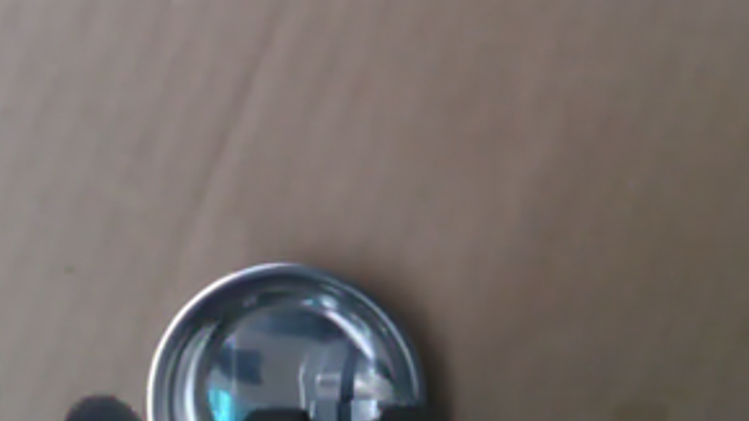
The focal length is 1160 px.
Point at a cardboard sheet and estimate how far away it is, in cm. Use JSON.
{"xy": [306, 34], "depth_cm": 26.4}
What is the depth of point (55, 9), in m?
0.26
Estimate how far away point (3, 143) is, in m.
0.27
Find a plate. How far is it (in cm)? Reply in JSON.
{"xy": [285, 378], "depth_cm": 25.4}
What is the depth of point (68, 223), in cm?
26.6
